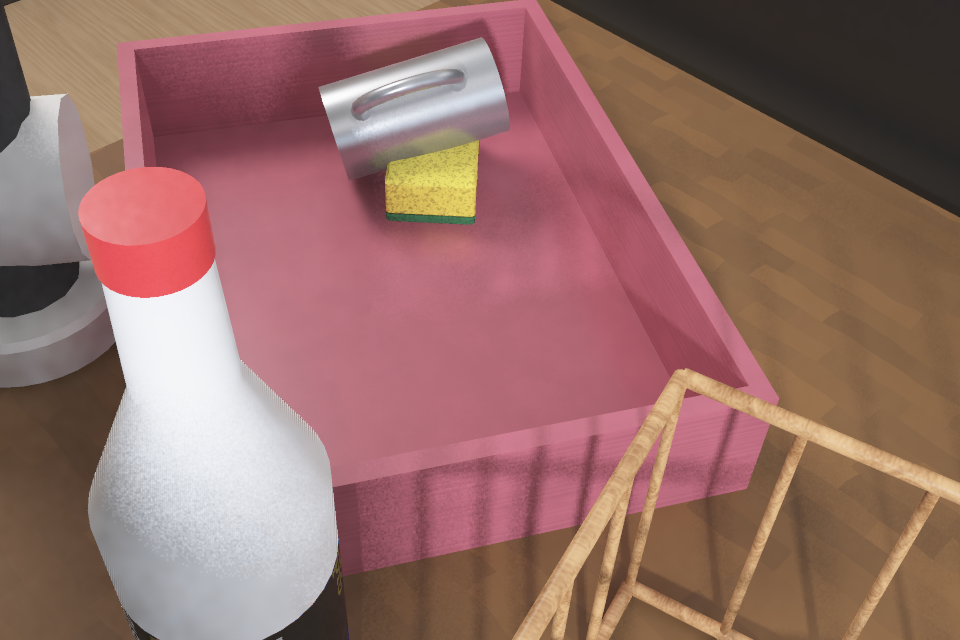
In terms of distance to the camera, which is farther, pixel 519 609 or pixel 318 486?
pixel 519 609

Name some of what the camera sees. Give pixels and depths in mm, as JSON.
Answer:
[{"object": "mug", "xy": [418, 116], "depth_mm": 689}]

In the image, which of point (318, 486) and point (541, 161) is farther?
point (541, 161)

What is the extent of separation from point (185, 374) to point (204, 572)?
0.07 metres

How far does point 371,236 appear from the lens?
705mm

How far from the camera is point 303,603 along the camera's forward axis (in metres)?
0.35

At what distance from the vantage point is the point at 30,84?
1.93m

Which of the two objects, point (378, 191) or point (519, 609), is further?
point (378, 191)

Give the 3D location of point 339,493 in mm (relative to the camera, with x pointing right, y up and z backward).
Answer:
(-63, -78, -480)

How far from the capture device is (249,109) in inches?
30.65

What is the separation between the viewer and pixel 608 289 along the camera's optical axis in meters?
0.68

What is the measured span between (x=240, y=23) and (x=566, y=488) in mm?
1786

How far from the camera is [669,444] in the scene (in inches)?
17.37

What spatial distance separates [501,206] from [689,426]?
265mm

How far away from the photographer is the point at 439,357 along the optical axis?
63.0 cm

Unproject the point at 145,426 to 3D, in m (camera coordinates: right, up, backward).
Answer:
(-0.093, -0.030, -0.295)

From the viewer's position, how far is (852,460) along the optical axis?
0.59 meters

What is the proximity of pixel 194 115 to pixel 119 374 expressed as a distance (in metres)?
0.24
